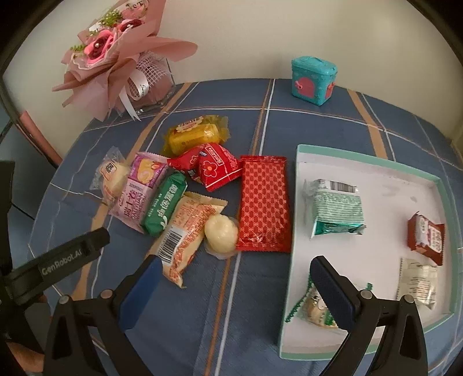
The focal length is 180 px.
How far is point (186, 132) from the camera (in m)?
0.226
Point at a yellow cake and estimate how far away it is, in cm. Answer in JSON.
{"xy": [195, 136], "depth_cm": 22.5}
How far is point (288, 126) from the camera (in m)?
0.259
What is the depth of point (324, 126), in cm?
25.1
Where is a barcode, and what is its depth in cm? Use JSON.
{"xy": [170, 245], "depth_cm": 16.0}
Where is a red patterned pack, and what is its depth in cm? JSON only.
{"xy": [265, 202], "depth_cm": 19.4}
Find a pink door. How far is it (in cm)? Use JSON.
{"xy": [306, 88], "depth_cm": 27.0}
